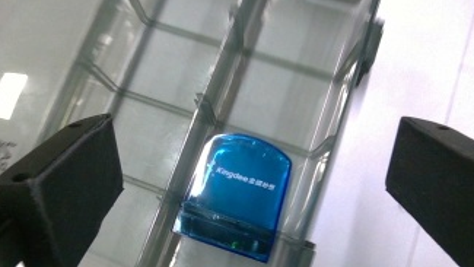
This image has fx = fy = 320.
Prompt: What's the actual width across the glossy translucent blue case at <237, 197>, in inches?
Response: 1.9

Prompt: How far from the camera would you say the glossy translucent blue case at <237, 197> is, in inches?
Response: 6.3

